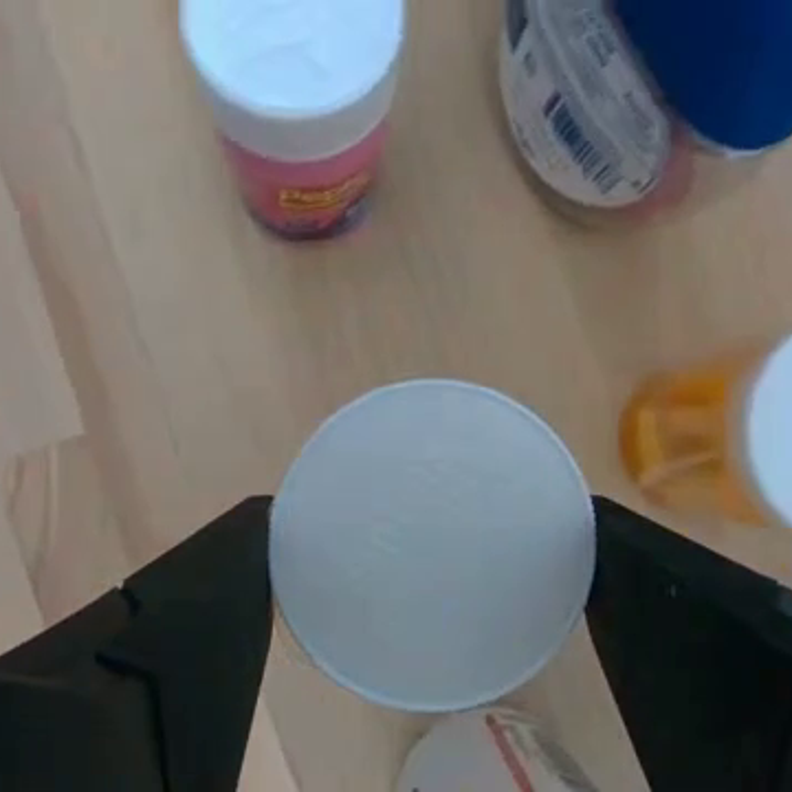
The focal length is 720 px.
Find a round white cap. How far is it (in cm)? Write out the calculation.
Pixel: (291, 56)
Edges: (203, 81), (392, 81)
Apparent span = 392 - 203 = 189 px
Physical span ≈ 3.2 cm
Distance from the camera = focal length · physical span / apparent span = 720 · 3.2 / 189 = 12.2 cm
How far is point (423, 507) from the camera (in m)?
0.099
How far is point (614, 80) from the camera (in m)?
0.141
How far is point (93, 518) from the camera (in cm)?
33.1
